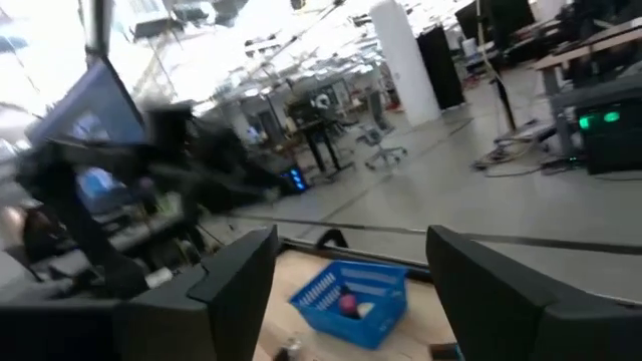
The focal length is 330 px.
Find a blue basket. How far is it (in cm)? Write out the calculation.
Pixel: (375, 281)
Opposite edges: (292, 297), (404, 310)
Size in the image = √((404 - 292)² + (310 - 297)²) = 113 px
True size ≈ 16.6 cm
Depth = focal length · true size / size in the image = 330 · 16.6 / 113 = 48.5 cm
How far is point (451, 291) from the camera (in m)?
0.087
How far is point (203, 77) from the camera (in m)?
4.135
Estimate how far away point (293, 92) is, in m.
4.514
